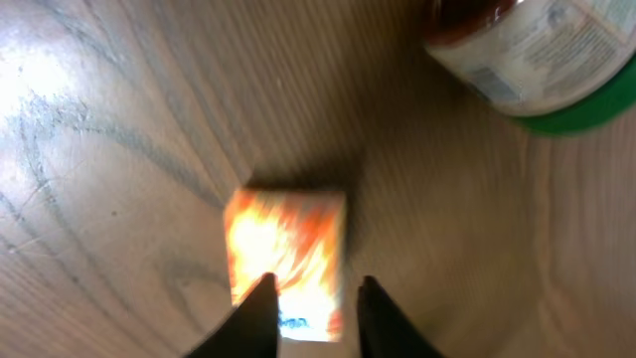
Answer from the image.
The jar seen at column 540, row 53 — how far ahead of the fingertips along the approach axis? Depth-wise, along the approach, the jar seen at column 540, row 53 lies in front of the fingers by 0.050 m.
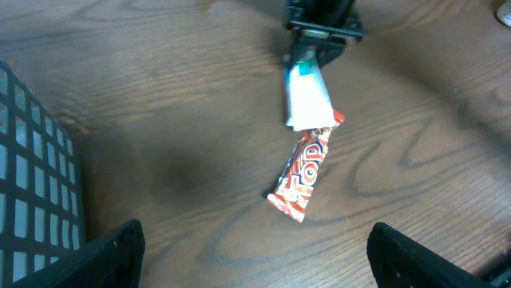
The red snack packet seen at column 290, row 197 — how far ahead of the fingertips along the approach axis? Depth-wise, along the approach, the red snack packet seen at column 290, row 197 lies in front of the fingers by 0.205 m.
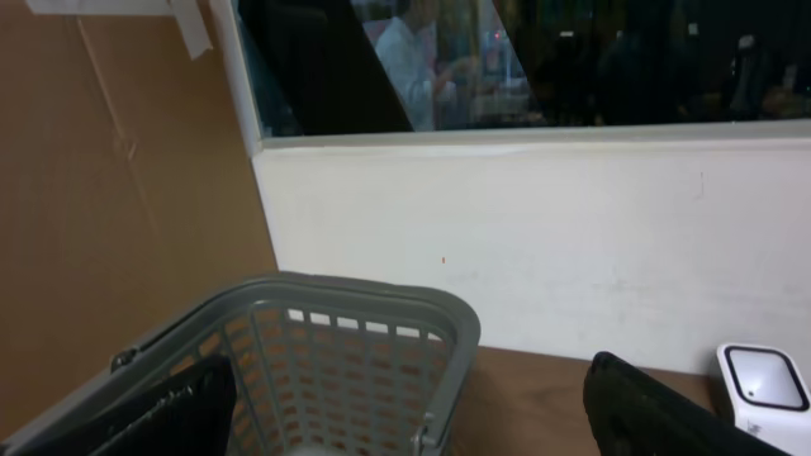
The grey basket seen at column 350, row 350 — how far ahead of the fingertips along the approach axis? Depth-wise, along the approach, the grey basket seen at column 350, row 350 lies in front of the fingers by 0.266 m.
